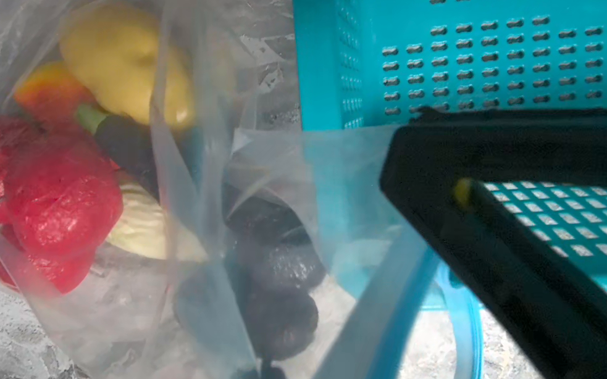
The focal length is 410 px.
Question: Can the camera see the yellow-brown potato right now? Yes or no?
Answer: yes

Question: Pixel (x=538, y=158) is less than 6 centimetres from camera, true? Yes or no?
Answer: no

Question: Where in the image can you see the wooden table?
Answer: not found

